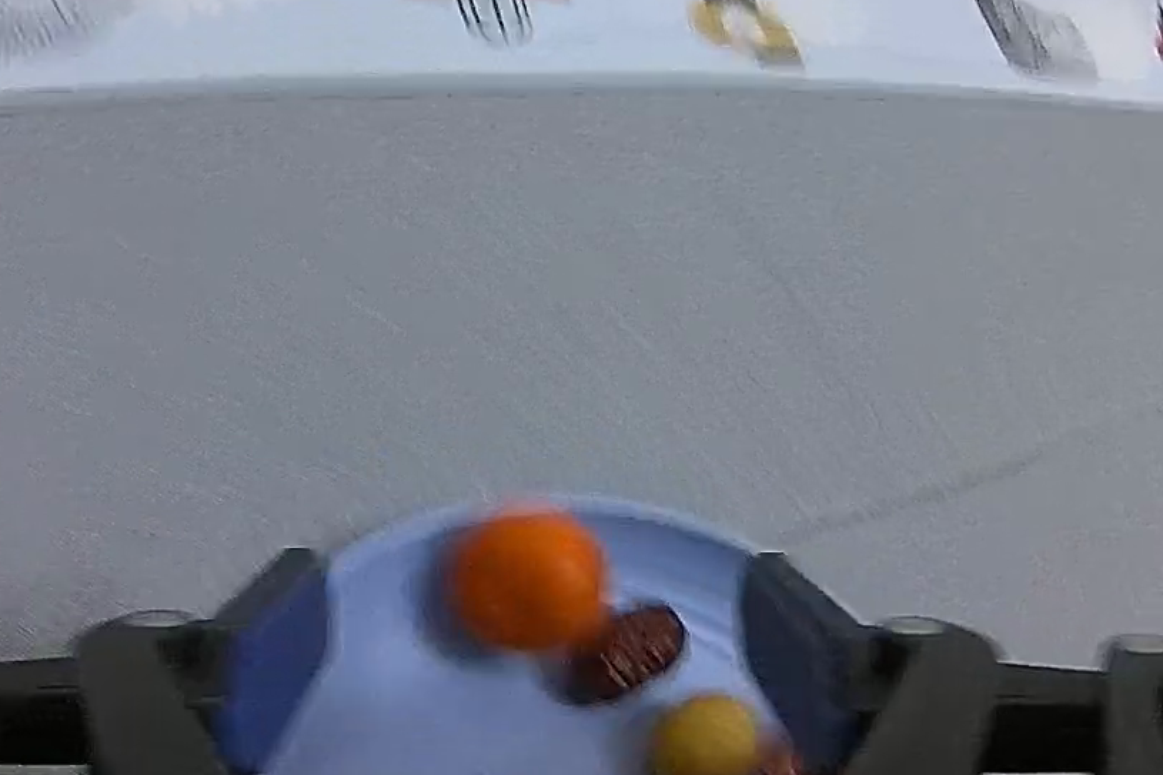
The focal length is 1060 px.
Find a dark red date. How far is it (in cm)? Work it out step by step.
Location: (627, 651)
Edge pixels: (580, 704), (673, 611)
Size in the image = √((673 - 580)² + (704 - 611)²) = 132 px
True size ≈ 3.3 cm
Depth = focal length × true size / size in the image = 1060 × 3.3 / 132 = 26.5 cm
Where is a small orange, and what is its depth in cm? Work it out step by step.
Location: (527, 580)
Edge pixels: (440, 583), (608, 583)
Size in the image = 608 - 440 = 168 px
True size ≈ 4.0 cm
Depth = focal length × true size / size in the image = 1060 × 4.0 / 168 = 25.2 cm
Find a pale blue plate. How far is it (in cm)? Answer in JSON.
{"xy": [346, 734], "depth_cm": 22.7}
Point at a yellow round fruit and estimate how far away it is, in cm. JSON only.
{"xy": [705, 741], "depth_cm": 23.7}
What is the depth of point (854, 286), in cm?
40.6
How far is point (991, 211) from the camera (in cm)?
48.1
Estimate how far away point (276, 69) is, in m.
0.379
